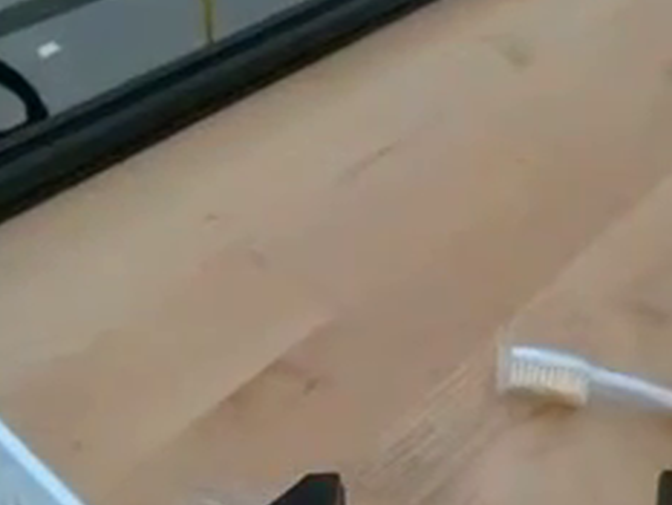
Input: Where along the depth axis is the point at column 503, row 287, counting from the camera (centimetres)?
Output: about 37.3 centimetres
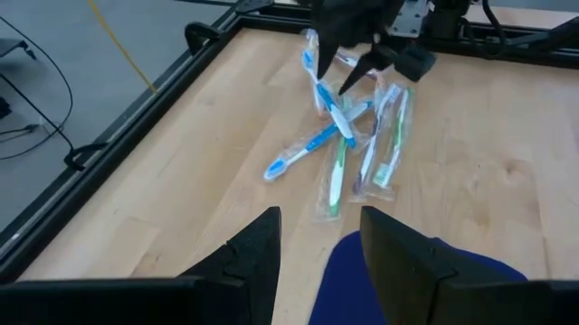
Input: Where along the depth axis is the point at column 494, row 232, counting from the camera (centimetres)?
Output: about 28.9 centimetres
